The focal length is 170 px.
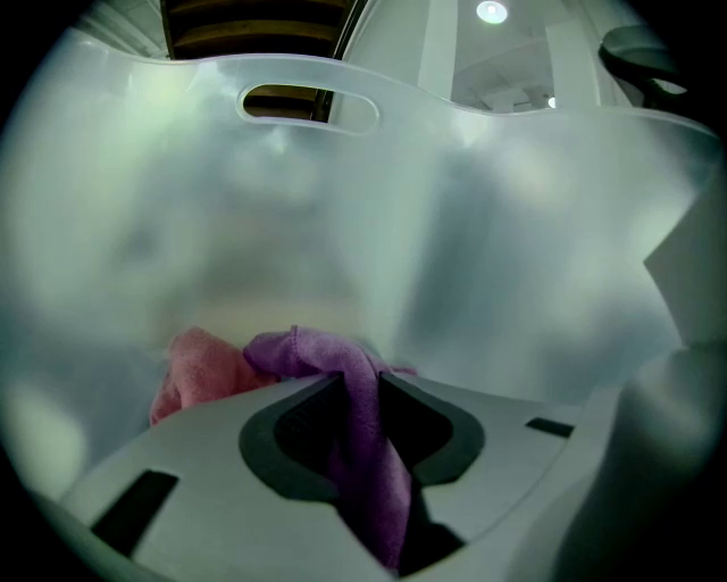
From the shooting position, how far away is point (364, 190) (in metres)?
0.237

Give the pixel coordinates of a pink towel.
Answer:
(199, 365)

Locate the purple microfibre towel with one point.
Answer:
(329, 351)
